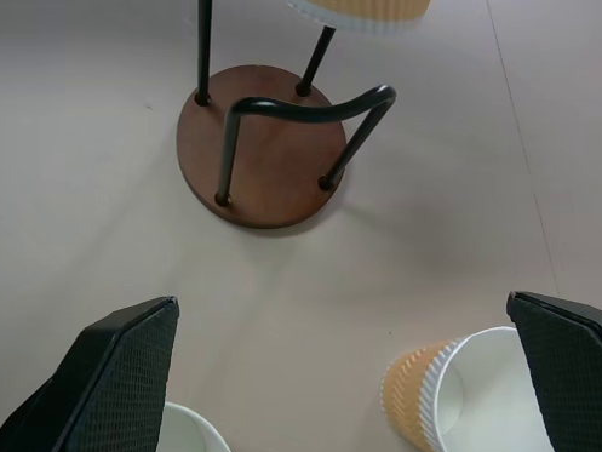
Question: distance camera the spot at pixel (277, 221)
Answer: About 0.286 meters.

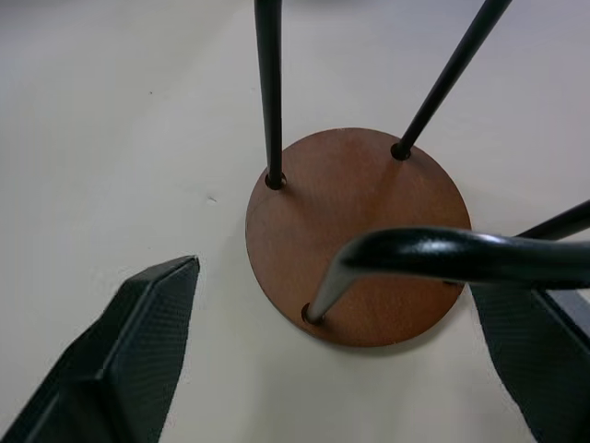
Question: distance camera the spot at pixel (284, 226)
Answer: About 0.172 meters.

